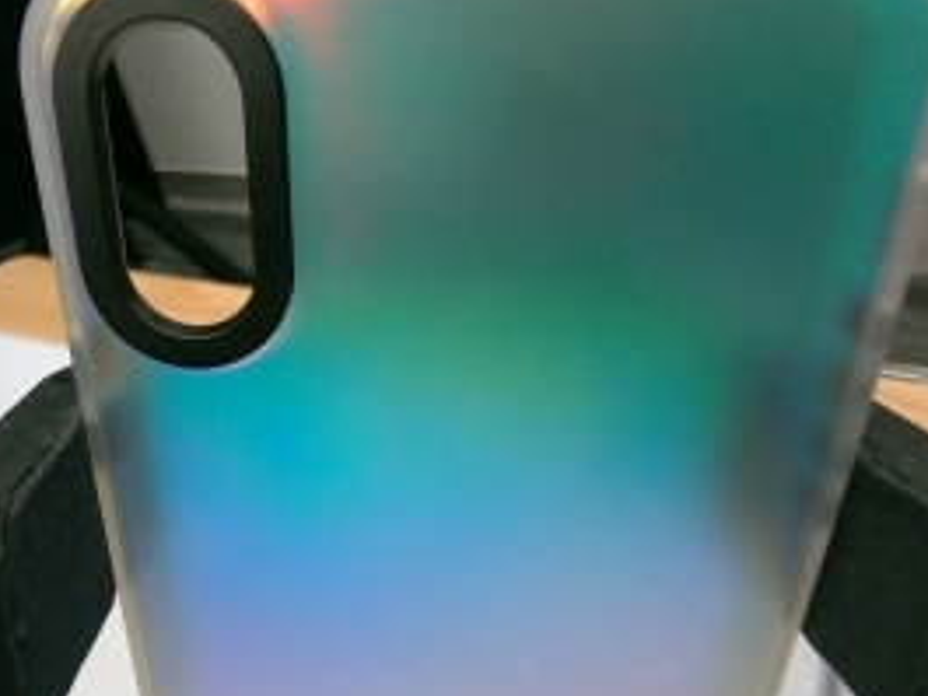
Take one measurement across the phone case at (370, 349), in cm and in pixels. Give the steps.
Physical size ≈ 7.0 cm
Opposite edges: (75, 349), (880, 349)
Size in pixels = 880 - 75 = 805 px
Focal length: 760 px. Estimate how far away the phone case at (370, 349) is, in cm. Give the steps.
Distance = focal length · physical size / size in pixels = 760 · 7.0 / 805 = 6.6 cm
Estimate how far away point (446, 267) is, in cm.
6.3
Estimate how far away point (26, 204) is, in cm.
148.3
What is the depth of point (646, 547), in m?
0.07
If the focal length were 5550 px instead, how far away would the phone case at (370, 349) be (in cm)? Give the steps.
Distance = focal length · physical size / size in pixels = 5550 · 7.0 / 805 = 48.3 cm
